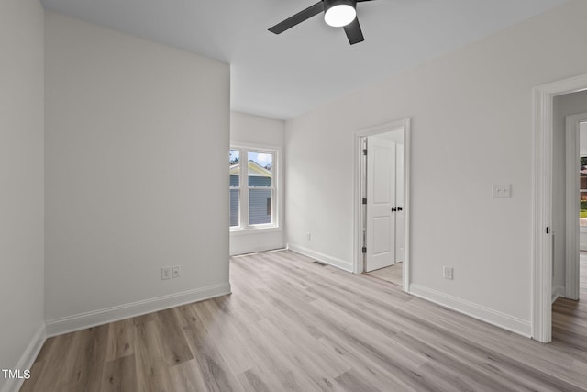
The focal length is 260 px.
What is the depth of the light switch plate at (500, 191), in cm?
230.7
